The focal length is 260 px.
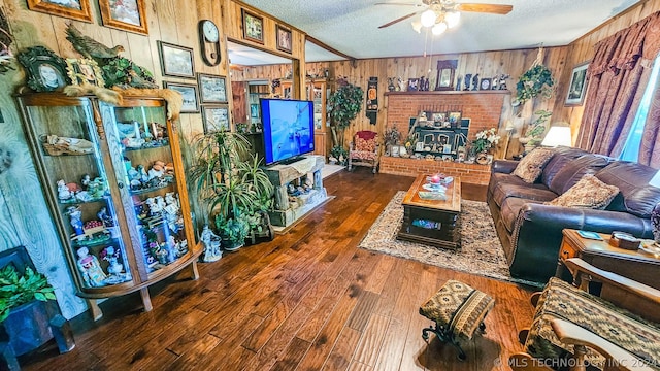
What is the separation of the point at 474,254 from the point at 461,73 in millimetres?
4057

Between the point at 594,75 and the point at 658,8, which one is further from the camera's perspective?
the point at 594,75

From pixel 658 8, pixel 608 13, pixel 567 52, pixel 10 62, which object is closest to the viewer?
pixel 10 62

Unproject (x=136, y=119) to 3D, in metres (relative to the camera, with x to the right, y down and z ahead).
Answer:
(-1.33, -0.46, 1.79)

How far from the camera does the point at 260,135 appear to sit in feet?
9.77

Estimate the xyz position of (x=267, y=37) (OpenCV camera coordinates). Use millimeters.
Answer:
(-755, -1791, 3139)

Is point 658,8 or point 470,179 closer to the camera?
point 658,8

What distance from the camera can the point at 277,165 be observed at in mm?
3158

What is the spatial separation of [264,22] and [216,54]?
2.93ft

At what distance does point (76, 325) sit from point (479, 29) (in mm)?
5039

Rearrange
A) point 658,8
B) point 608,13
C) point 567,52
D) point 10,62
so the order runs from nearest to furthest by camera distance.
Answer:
point 10,62 → point 658,8 → point 608,13 → point 567,52

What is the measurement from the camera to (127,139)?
1725mm

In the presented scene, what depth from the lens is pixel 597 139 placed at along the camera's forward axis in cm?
298

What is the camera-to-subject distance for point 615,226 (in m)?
1.76

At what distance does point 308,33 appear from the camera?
12.6 feet

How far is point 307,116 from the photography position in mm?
3701

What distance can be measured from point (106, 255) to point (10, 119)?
94 centimetres

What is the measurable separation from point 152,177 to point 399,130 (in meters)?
4.93

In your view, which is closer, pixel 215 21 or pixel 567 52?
pixel 215 21

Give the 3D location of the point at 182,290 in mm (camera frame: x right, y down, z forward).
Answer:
(-1152, 815, 2020)

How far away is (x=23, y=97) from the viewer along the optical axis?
1391 mm

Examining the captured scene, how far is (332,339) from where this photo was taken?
5.17 ft

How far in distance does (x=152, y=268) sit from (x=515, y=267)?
9.23ft
